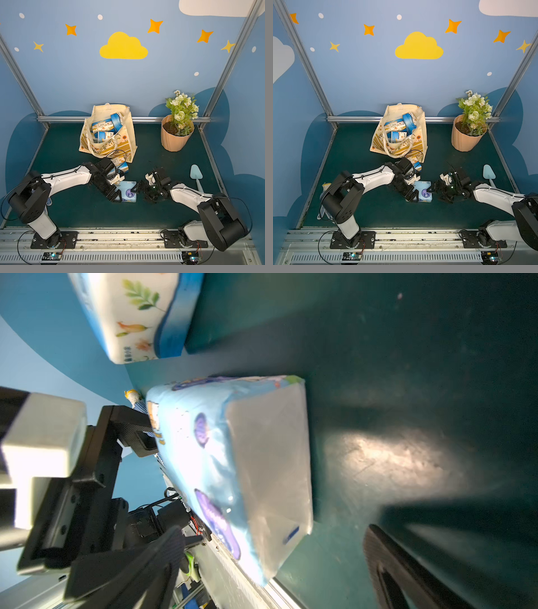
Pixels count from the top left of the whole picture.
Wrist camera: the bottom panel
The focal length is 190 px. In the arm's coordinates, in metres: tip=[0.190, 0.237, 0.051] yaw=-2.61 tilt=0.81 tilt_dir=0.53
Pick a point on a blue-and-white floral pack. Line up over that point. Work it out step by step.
Blue-and-white floral pack: pixel (137, 316)
Where the gripper would land: (272, 537)
Gap right in the picture ≈ -0.139 m
Gap up in the picture ≈ 0.097 m
Picture right, in the arm's axes = (cos(yaw), sin(yaw)) = (cos(-2.61), sin(-2.61)) = (-0.862, -0.507)
Picture up, in the arm's axes = (-sin(yaw), cos(yaw)) = (0.507, -0.862)
Move = gap right × picture right + gap up × picture up = -0.139 × (-0.862, -0.507) + 0.097 × (0.507, -0.862) = (0.169, -0.013) m
Target = tip + move = (0.190, 0.237) + (0.169, -0.013) = (0.359, 0.224) m
Length of the move = √(0.169² + (-0.013)²) = 0.169 m
Lined up before moving (within 0.02 m)? 0.169 ≥ 0.02, so no
